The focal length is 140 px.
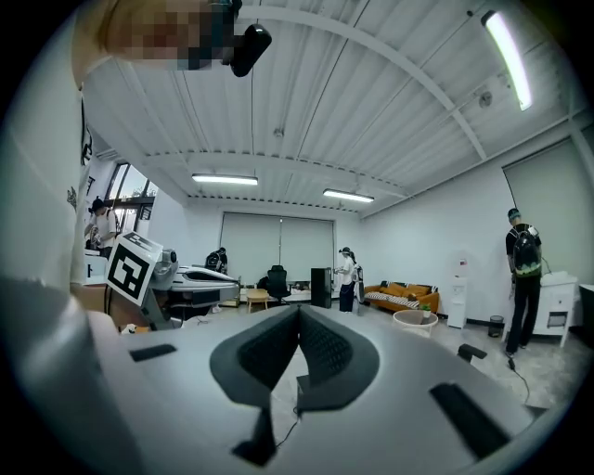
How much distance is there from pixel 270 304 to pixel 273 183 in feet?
10.695

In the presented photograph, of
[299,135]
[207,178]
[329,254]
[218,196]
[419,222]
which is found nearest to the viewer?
[299,135]

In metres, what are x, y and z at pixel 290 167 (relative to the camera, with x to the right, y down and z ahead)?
(-0.150, -1.227, 2.304)

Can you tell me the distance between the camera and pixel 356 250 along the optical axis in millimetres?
4811

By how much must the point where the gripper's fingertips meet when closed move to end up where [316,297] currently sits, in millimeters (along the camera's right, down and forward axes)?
(478, 1571, 3502)

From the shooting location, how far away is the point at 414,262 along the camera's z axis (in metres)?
2.877

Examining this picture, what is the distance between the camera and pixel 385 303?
2.894 m

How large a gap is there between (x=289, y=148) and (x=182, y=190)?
348.4cm

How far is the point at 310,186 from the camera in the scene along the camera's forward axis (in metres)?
3.262

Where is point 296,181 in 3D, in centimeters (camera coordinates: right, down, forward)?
(-6.8, -128.3, 307.8)

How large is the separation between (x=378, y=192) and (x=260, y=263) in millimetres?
3939

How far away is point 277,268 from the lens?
400.4 centimetres

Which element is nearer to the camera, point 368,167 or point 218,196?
point 368,167

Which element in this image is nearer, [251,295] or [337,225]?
[251,295]

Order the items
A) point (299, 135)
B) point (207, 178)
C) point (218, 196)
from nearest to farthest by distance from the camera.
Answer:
point (299, 135)
point (207, 178)
point (218, 196)

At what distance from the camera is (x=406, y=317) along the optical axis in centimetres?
167.0

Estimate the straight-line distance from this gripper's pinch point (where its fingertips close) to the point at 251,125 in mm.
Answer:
2267

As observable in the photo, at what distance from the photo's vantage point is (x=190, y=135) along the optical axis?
61.23 inches

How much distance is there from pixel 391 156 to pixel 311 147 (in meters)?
1.411

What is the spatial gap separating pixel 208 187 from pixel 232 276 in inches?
103.51

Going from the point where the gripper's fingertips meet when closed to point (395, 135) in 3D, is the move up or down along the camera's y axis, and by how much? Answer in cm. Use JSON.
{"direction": "up", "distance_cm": 154.9}

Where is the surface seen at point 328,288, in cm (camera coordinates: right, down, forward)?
(76.6, 138.6, 359.8)

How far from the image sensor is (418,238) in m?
2.814

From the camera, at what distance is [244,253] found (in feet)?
13.498

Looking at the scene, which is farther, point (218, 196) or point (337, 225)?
point (337, 225)

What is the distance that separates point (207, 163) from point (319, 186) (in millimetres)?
2425

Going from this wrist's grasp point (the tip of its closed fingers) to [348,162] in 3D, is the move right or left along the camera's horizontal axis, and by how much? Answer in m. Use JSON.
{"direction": "right", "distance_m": 0.907}
